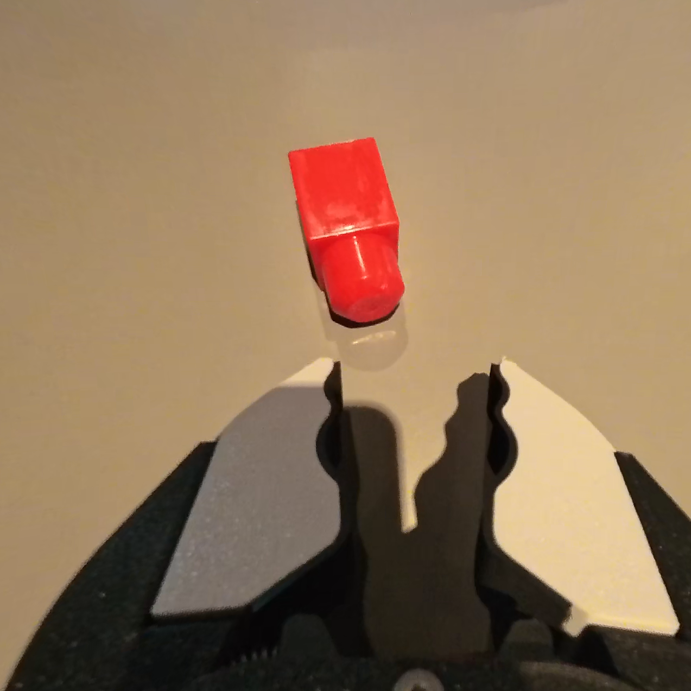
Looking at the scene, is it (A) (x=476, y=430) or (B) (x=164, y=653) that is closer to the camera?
(B) (x=164, y=653)

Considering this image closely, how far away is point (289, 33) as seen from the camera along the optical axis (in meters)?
0.238

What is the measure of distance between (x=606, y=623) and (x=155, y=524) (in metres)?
0.071

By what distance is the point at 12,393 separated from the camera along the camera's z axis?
173 millimetres

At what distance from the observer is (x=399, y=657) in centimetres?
12.3

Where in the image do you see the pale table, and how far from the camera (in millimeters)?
(92, 153), 216 millimeters

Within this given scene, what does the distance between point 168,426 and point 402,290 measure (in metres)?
0.095

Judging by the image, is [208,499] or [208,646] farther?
[208,499]

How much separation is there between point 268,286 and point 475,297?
3.19 inches

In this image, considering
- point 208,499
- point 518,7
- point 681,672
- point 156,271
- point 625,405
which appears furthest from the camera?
point 518,7

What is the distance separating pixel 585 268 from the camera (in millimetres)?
171

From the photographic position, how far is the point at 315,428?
0.313 feet

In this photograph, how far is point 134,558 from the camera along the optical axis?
70 millimetres

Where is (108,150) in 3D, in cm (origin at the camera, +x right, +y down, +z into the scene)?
(-9.7, -8.0, 21.6)

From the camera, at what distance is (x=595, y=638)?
5.1cm

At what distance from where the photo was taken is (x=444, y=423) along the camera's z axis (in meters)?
0.152

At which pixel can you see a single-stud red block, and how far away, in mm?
(348, 232), 150 mm

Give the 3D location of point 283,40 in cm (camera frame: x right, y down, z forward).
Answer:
(-2.6, -14.4, 23.6)
